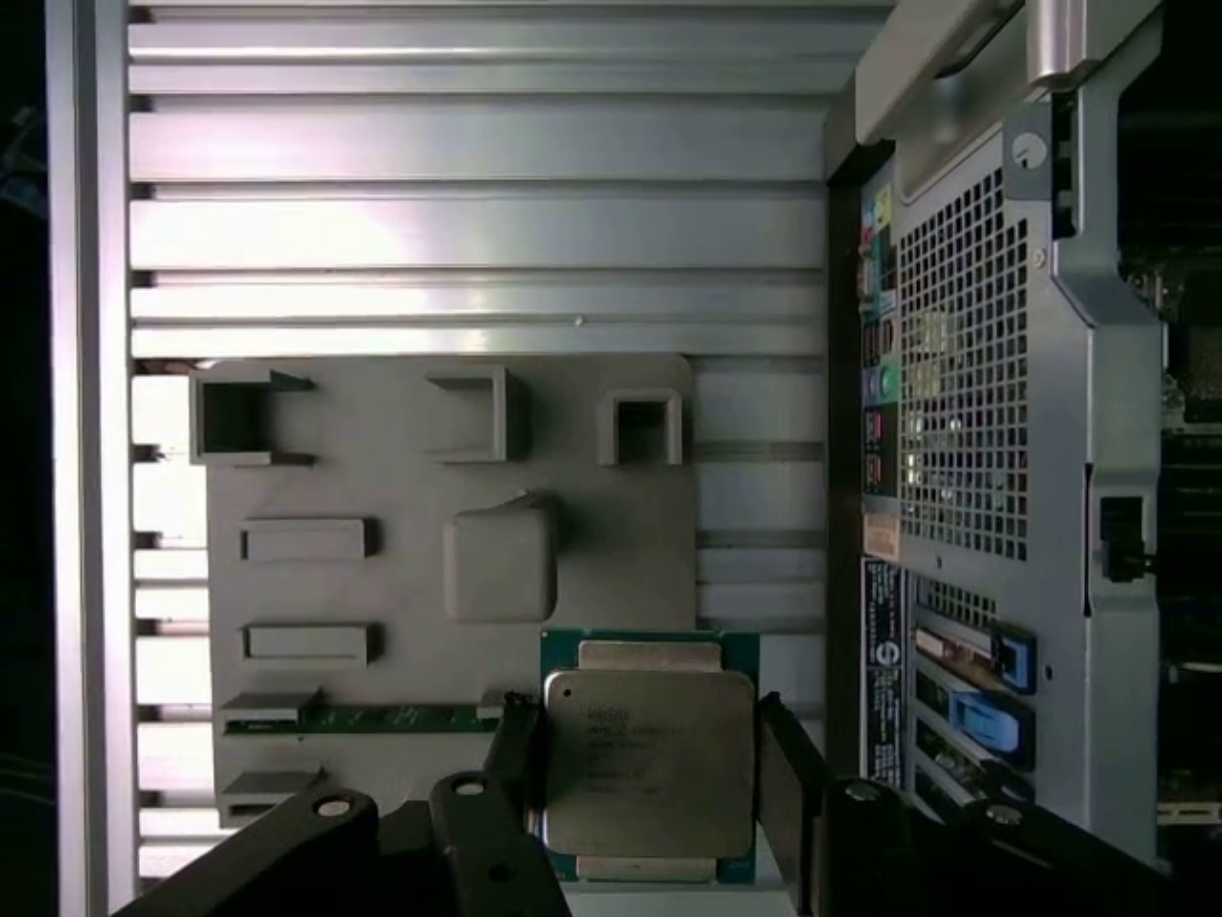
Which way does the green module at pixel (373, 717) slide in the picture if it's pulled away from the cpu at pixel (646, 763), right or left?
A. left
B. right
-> A. left
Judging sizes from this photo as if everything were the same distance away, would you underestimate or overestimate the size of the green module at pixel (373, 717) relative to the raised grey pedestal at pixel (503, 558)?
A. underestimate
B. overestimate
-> A. underestimate
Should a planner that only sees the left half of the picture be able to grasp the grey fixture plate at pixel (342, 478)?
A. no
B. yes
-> B. yes
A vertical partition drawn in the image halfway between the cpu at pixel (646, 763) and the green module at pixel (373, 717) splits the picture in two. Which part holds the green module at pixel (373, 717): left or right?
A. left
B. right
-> A. left
